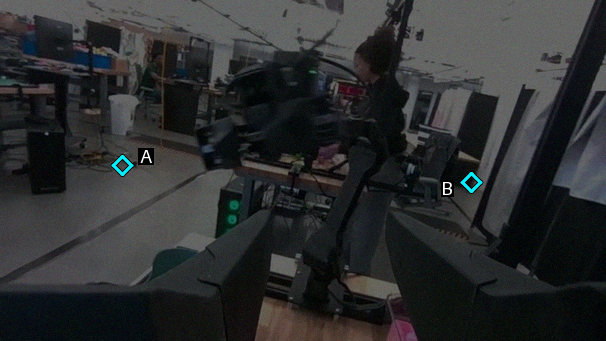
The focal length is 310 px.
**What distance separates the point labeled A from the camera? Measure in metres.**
3.81 m from the camera.

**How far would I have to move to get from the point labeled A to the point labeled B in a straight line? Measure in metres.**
Around 4.84 m, point to point.

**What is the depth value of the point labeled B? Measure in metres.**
Somewhere near 4.54 m.

